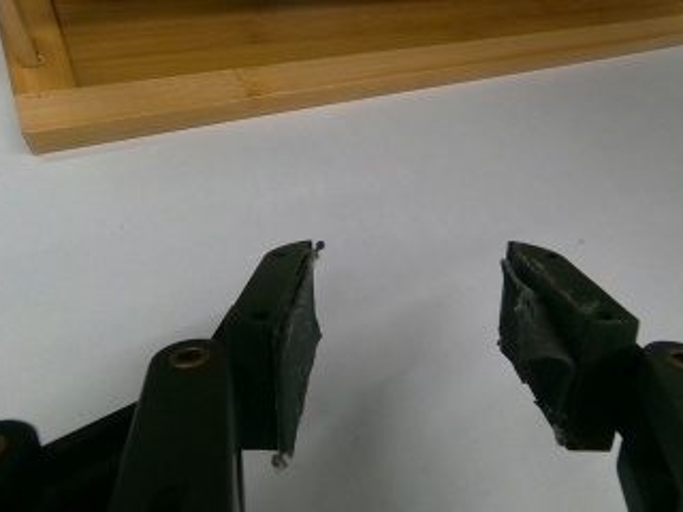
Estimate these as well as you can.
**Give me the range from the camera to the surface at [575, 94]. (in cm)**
24.9cm

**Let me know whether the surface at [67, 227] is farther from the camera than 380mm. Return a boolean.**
false

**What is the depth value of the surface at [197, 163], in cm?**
17.7cm

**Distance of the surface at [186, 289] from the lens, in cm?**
14.7cm

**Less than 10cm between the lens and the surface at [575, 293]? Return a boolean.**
true

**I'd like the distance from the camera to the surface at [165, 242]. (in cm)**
15.5cm

